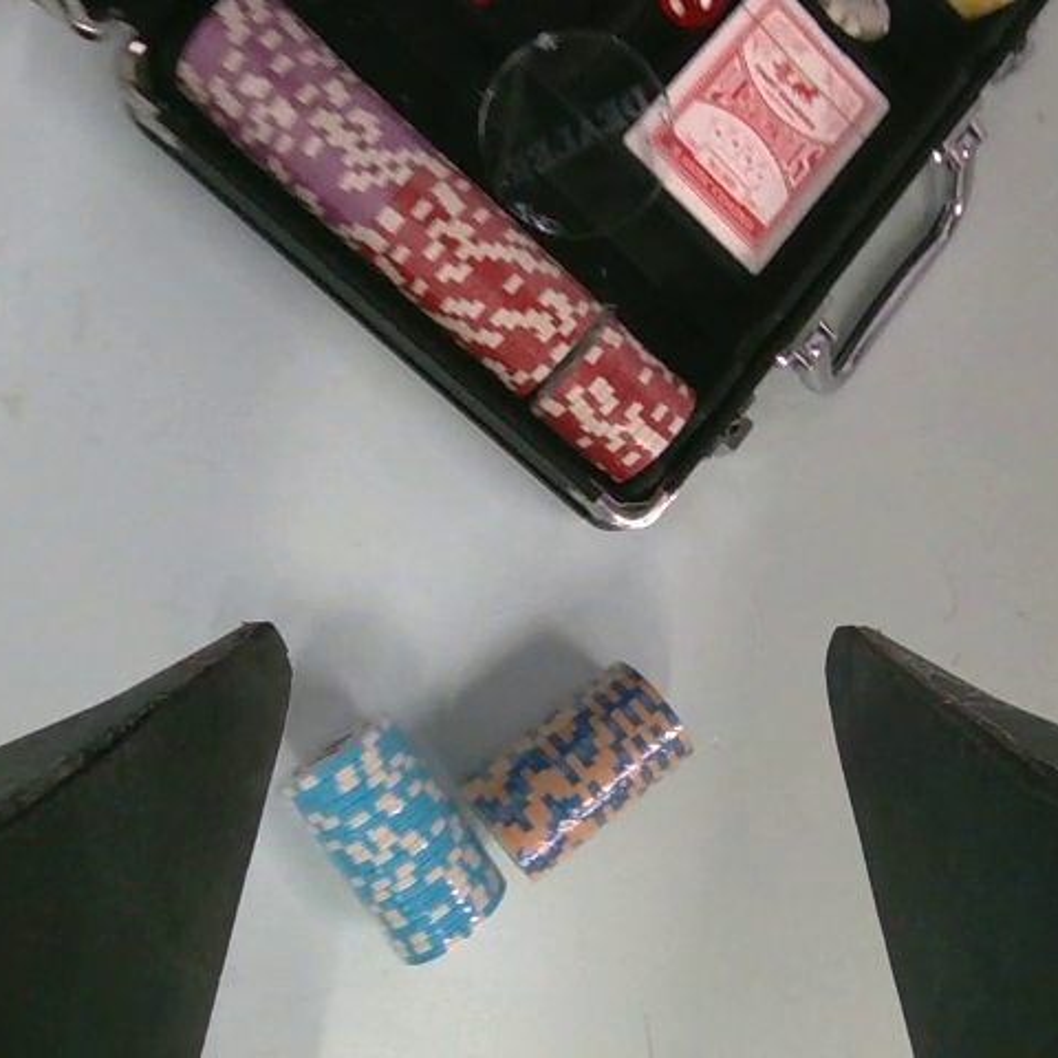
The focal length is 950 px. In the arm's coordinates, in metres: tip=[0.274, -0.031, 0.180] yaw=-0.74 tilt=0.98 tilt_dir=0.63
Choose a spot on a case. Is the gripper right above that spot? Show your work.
Case: pixel (732, 318)
Going straight down, the gripper lands at: (402, 617)
Error right in the picture ~ 0.108 m
Error up in the picture ~ 0.101 m
Picture right, in the arm's axes = (cos(yaw), sin(yaw)) = (cos(-0.74), sin(-0.74)) = (0.738, -0.674)
Picture up, in the arm's axes = (-sin(yaw), cos(yaw)) = (0.674, 0.738)
Move = error right * picture right + error up * picture up = 0.108 * (0.738, -0.674) + 0.101 * (0.674, 0.738) = (0.148, 0.002) m
Goal = tip + move = (0.274, -0.031) + (0.148, 0.002) = (0.422, -0.029) m
Length of the move = sqrt(0.148**2 + 0.002**2) = 0.148 m
Lined up (within 0.02 m)? 0.148 >= 0.02, so no
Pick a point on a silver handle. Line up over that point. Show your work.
Silver handle: pixel (825, 358)
Going straight down, the gripper lands at: (402, 617)
Error right in the picture ~ 0.149 m
Error up in the picture ~ 0.093 m
Picture right, in the arm's axes = (cos(yaw), sin(yaw)) = (cos(-0.74), sin(-0.74)) = (0.738, -0.674)
Picture up, in the arm's axes = (-sin(yaw), cos(yaw)) = (0.674, 0.738)
Move = error right * picture right + error up * picture up = 0.149 * (0.738, -0.674) + 0.093 * (0.674, 0.738) = (0.173, -0.032) m
Goal = tip + move = (0.274, -0.031) + (0.173, -0.032) = (0.447, -0.063) m
Length of the move = sqrt(0.173**2 + (-0.032)**2) = 0.176 m
Lined up before the move (within 0.02 m)? 0.176 >= 0.02, so no
